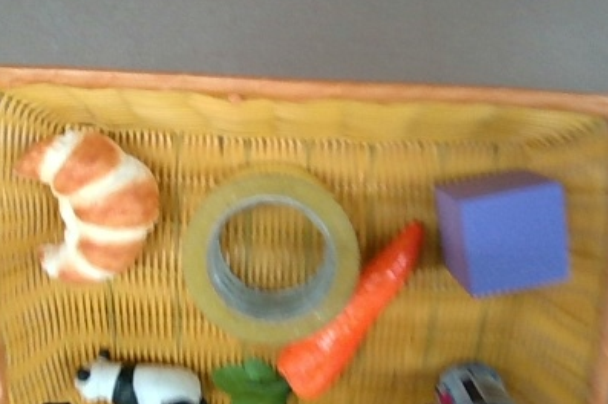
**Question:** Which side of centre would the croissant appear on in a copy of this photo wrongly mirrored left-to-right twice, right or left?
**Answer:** left

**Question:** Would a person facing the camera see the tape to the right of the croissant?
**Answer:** no

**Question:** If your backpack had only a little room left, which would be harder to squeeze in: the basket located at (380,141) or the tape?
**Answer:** the basket

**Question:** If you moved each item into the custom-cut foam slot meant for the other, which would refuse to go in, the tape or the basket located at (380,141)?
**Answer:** the basket

